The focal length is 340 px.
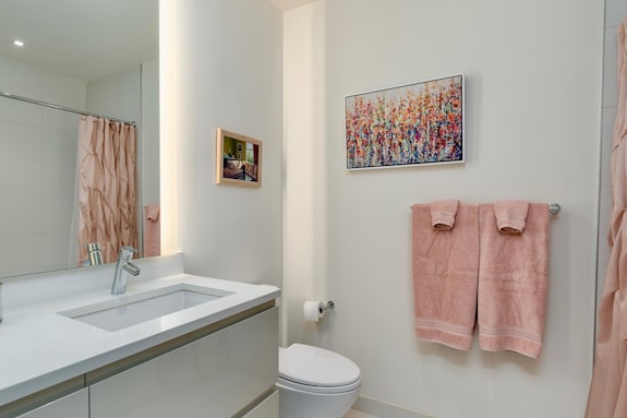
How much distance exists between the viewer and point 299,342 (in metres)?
2.19

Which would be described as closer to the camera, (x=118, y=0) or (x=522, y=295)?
(x=118, y=0)

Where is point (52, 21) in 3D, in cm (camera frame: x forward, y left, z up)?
(111, 88, 63)

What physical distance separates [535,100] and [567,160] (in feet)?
1.02

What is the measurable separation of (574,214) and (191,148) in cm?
175

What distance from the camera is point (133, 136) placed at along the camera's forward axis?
4.49 ft

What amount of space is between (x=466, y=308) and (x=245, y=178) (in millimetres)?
1302

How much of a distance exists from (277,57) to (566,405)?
2382 millimetres

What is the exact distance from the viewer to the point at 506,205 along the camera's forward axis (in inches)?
62.4

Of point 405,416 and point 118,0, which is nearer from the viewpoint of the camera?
point 118,0

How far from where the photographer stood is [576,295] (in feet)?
5.03

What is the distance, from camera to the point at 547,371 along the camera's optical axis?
1579 millimetres

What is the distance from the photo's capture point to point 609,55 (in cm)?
147

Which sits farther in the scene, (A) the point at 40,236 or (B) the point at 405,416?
(B) the point at 405,416

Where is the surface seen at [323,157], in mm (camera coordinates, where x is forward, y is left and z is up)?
(2119, -58, 321)

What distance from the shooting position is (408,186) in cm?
187

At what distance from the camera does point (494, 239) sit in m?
1.62

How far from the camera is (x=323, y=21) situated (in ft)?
6.91

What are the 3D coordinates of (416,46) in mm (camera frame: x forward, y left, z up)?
(1849, -549, 874)

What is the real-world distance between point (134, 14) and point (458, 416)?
7.97 feet

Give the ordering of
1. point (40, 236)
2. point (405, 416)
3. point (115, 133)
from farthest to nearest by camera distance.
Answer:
1. point (405, 416)
2. point (115, 133)
3. point (40, 236)

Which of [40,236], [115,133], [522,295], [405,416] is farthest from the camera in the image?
[405,416]

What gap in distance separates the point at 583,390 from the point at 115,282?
2.00 m
